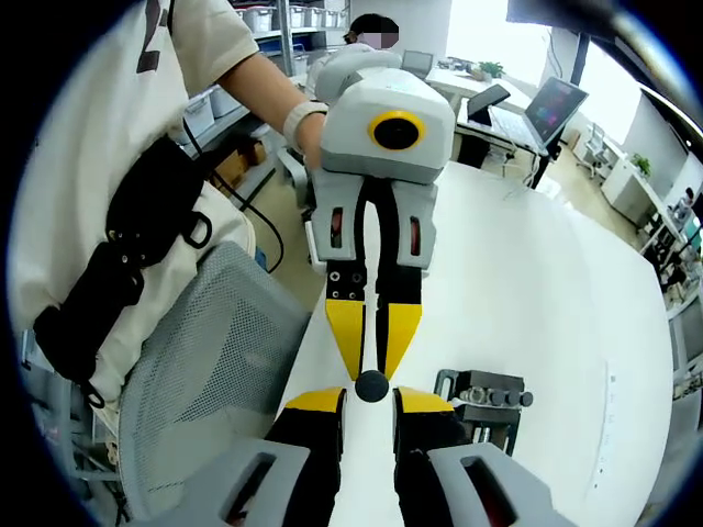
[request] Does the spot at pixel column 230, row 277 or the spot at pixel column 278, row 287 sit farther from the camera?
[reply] the spot at pixel column 278, row 287
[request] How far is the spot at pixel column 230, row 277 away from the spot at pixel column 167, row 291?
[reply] 3.1 in
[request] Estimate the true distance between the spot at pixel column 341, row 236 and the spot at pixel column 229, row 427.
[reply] 11.8 in
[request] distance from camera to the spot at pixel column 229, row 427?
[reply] 9.0 in
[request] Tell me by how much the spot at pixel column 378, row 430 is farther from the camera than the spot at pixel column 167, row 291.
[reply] 3.5 in
